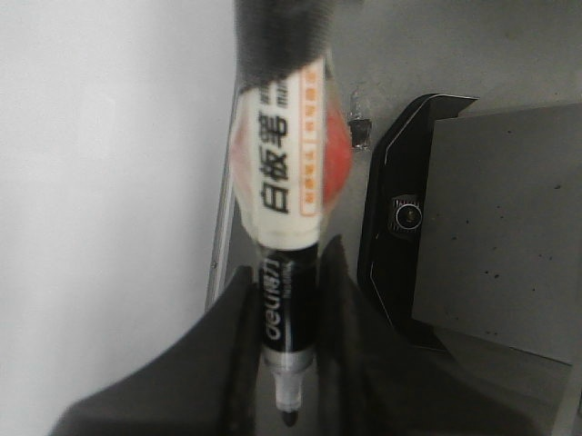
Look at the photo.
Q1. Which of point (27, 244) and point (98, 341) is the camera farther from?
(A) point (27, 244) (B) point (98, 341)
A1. B

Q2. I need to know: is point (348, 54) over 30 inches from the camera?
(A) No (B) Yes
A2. B

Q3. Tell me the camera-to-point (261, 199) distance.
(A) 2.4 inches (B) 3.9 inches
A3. B

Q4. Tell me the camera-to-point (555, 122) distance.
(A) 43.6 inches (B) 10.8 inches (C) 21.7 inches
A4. C

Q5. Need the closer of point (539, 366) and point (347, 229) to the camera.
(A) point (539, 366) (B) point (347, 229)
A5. A

